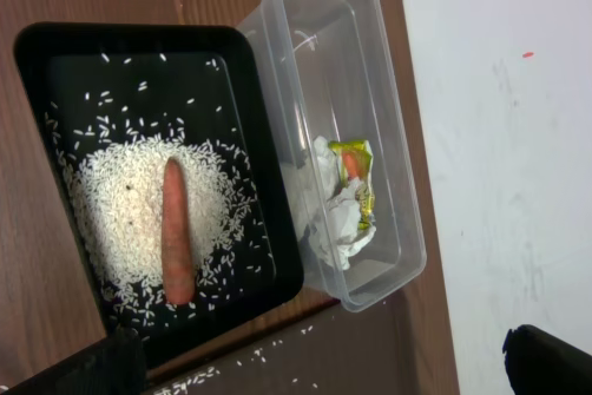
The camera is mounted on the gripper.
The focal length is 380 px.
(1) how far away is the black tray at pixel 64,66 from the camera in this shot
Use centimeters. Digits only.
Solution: 30
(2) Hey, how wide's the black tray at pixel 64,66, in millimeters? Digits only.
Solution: 186
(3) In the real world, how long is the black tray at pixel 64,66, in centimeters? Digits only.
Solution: 28
